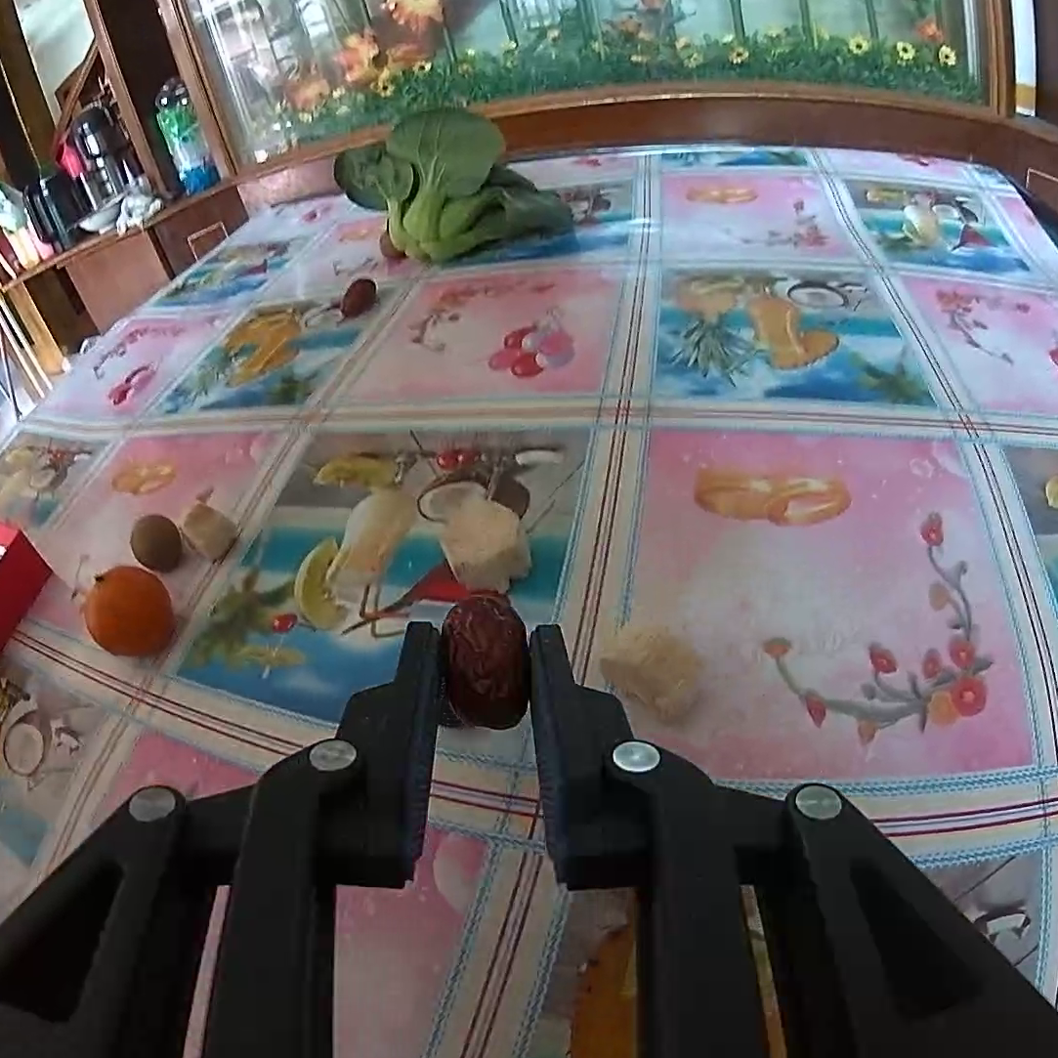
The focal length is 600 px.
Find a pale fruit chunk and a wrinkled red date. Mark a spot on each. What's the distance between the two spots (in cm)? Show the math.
Pale fruit chunk: pixel (650, 663), depth ≈ 15.2 cm
Wrinkled red date: pixel (482, 633), depth ≈ 11.6 cm
Gap in the image plane ≈ 4.8 cm
Depth gap = 15.2 - 11.6 = 3.6 cm
Distance = sqrt(gap in the image plane^2 + depth gap^2) = sqrt(4.8^2 + 3.6^2) = 6.0 cm
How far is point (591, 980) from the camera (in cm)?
9.6
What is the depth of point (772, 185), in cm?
37.2
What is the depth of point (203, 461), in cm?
27.5
